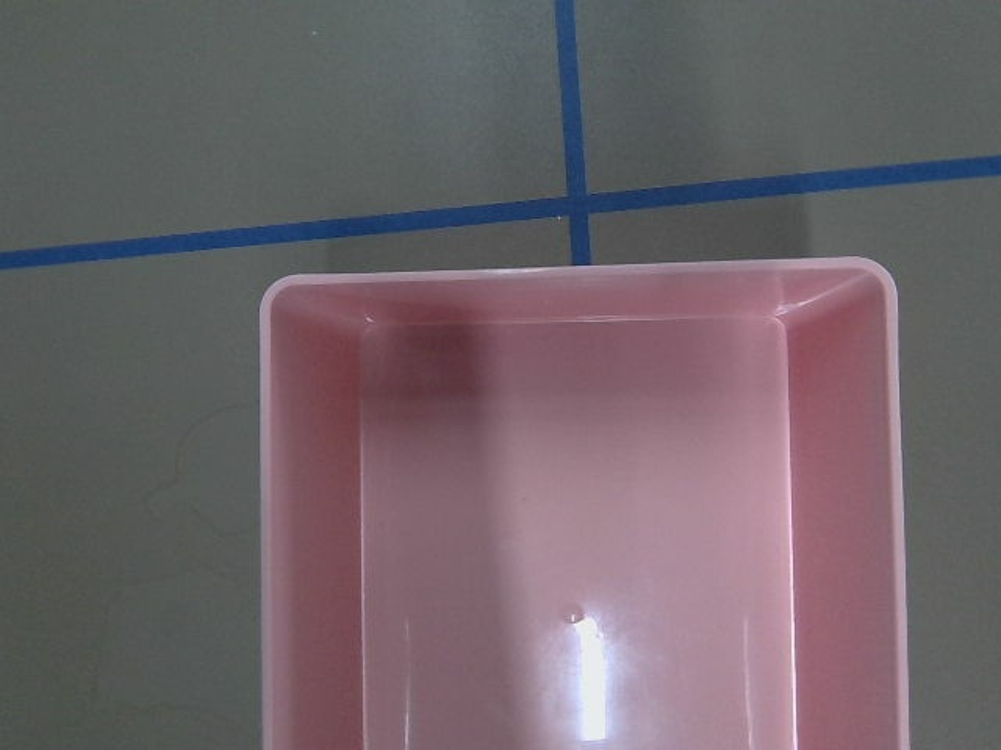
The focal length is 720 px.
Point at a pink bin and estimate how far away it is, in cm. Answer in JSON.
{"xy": [582, 507], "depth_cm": 37.7}
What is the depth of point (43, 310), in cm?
41.3
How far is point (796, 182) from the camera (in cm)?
37.4
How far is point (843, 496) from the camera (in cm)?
30.9
